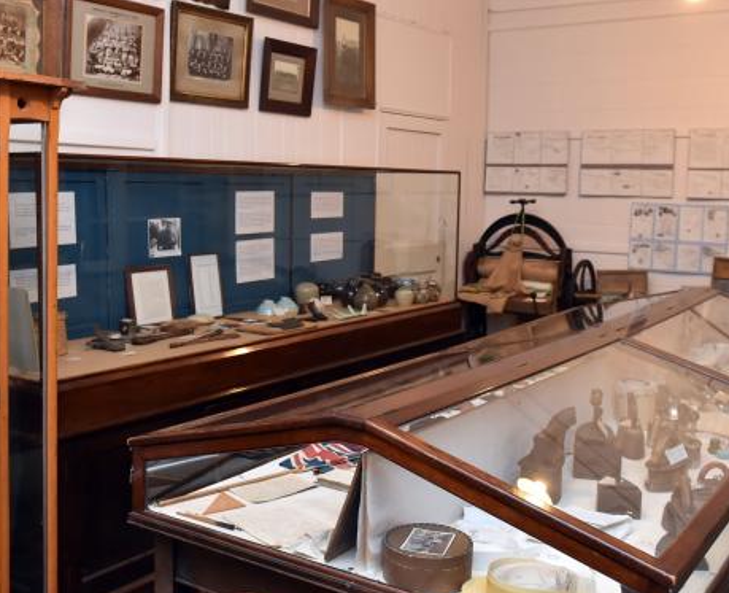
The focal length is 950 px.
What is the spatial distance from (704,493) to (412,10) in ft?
17.4

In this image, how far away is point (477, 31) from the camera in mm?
7812

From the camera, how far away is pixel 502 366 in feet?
8.58

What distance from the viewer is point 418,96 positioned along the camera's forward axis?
7.02 meters

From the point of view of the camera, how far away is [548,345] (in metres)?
3.04

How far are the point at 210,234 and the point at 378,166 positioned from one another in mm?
2141

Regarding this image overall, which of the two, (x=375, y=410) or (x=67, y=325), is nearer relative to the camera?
(x=375, y=410)

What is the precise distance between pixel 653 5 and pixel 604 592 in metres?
6.41

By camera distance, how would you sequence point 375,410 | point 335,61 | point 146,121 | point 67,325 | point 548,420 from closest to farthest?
point 375,410, point 548,420, point 67,325, point 146,121, point 335,61

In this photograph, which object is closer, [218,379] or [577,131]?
[218,379]

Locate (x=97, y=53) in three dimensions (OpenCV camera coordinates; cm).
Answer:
(-122, -111, 425)

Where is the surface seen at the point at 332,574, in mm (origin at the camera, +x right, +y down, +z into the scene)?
(-66, 573, 1962)

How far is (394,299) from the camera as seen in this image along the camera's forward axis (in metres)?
5.79

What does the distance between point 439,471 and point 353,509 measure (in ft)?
1.07

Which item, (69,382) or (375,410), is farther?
(69,382)

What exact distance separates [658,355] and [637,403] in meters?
0.44

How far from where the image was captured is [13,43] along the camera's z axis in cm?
385

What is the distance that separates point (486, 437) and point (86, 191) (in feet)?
7.93

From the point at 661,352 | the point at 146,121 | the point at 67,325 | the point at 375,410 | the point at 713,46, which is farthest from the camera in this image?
the point at 713,46

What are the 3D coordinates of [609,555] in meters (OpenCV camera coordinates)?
(0.41, 0.44, 1.63)

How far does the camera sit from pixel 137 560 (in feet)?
12.3

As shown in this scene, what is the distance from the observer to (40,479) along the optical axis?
2.83 metres

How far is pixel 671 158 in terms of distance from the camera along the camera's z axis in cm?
736
